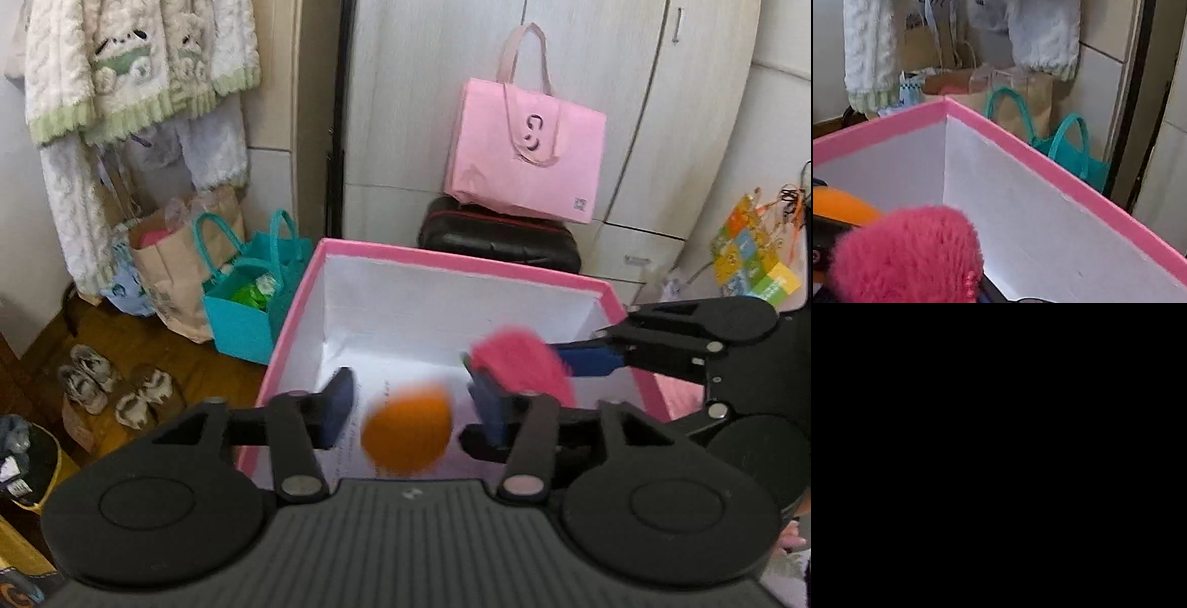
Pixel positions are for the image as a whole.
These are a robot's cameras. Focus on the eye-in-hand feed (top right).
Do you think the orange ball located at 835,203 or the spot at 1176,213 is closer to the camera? The nearer one is the orange ball located at 835,203.
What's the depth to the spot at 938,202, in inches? Maybe 12.1 in.
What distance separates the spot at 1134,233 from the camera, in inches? Around 7.4 in.
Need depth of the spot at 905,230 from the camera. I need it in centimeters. About 12.0 cm.
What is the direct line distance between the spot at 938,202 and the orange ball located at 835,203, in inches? I get 6.2 in.
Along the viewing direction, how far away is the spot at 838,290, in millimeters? 109 mm.
